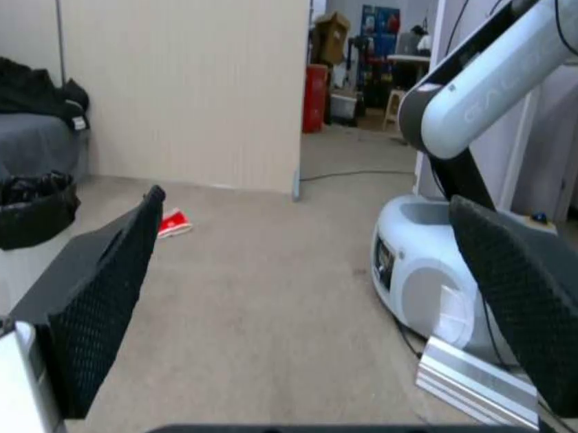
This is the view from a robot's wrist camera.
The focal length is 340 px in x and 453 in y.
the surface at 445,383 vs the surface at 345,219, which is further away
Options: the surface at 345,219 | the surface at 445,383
the surface at 345,219
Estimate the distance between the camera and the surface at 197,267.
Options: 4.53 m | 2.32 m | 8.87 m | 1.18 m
1.18 m
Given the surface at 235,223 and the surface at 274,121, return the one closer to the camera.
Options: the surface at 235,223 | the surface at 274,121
the surface at 235,223
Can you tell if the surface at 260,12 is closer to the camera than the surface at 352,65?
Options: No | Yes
Yes
